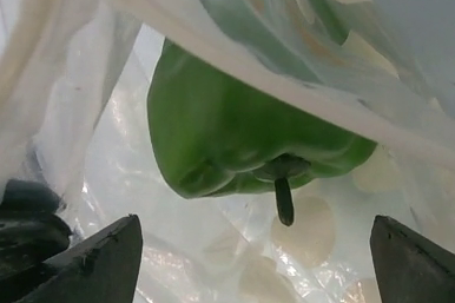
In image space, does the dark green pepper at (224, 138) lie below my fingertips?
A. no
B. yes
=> A.
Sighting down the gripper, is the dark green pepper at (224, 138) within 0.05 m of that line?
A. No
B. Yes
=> B.
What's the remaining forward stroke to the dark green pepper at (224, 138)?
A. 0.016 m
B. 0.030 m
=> A.
